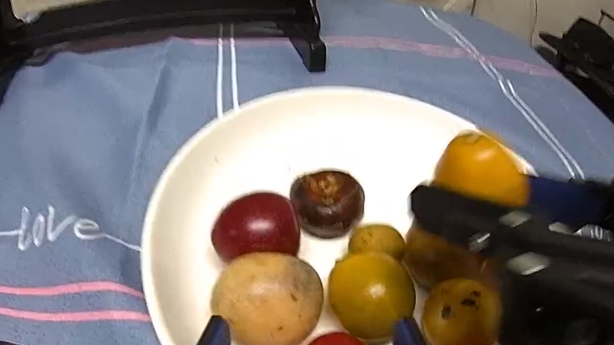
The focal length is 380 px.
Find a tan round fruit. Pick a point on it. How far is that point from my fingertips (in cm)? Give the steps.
Where the fingertips would meet: at (309, 324), depth ≈ 13.1 cm
Tan round fruit: at (270, 298), depth ≈ 14.0 cm
Ahead = object depth − fingertip depth = 14.0 − 13.1 = 0.9 cm
Right of the fingertips ≈ -1.4 cm
Down from the fingertips ≈ -0.8 cm
Total distance = √(ahead² + right² + down²) = √(0.9² + (-1.4)² + (-0.8)²) = 1.8 cm
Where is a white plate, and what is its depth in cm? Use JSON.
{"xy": [388, 140], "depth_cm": 26.5}
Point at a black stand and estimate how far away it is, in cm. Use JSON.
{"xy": [15, 40], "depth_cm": 28.1}
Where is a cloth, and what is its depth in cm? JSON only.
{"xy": [0, 225], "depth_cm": 18.2}
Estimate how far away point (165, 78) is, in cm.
30.6
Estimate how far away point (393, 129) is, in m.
0.267
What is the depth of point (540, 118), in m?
0.351
